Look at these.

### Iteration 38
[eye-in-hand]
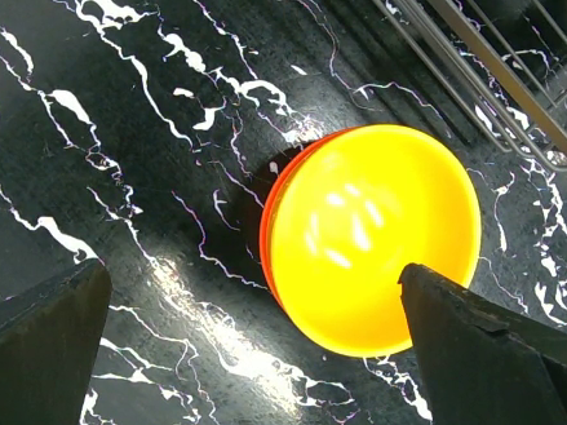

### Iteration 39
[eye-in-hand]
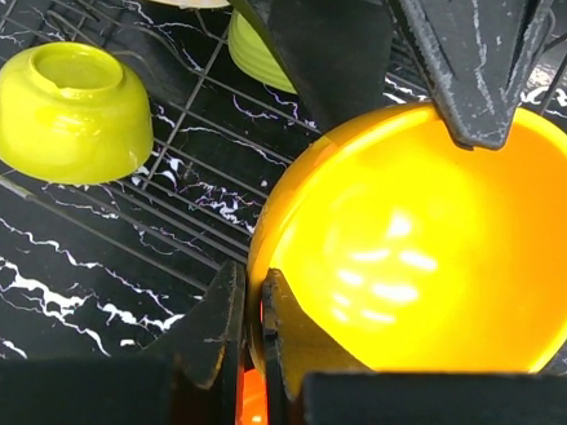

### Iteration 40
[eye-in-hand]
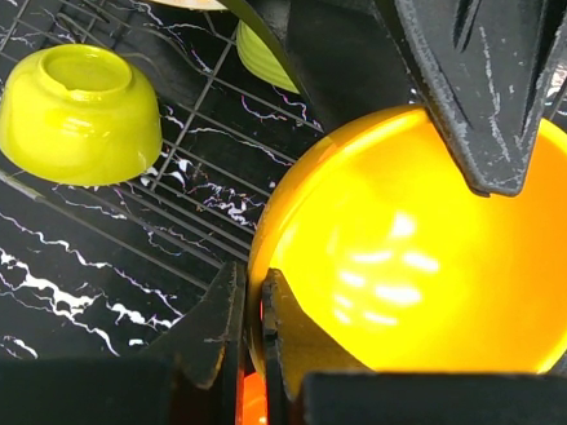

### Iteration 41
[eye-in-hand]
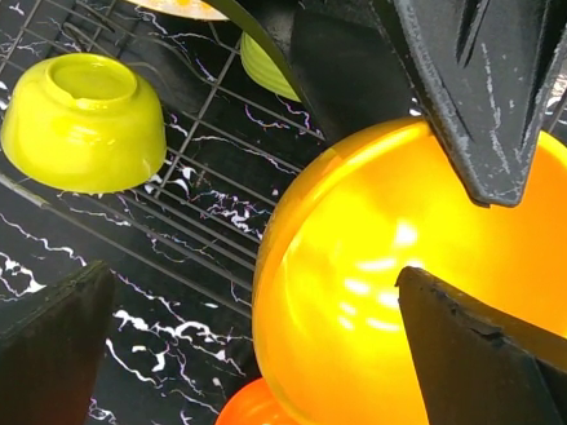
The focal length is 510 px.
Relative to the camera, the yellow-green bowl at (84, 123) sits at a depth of 30.3 cm.
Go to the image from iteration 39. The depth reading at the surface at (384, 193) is 18.0 cm.
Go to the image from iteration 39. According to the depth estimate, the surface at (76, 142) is 30.0 cm from the camera.
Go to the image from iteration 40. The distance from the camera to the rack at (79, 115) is 30.0 cm.
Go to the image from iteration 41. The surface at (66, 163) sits 30.4 cm from the camera.
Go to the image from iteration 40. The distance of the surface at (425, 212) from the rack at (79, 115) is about 21.7 cm.
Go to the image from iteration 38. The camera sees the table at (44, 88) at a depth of 27.9 cm.
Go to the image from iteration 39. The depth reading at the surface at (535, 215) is 16.7 cm.
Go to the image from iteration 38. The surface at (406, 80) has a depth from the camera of 30.9 cm.
